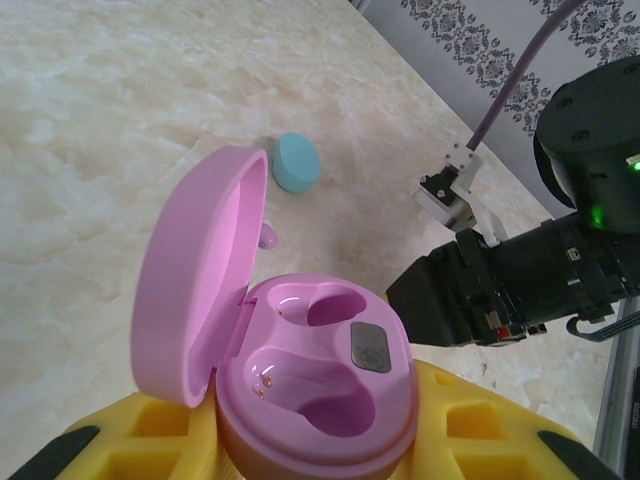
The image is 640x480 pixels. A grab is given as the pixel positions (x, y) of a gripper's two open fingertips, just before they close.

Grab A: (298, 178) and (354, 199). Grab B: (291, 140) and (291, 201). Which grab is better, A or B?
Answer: B

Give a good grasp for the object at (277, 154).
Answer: [[273, 135], [311, 206]]

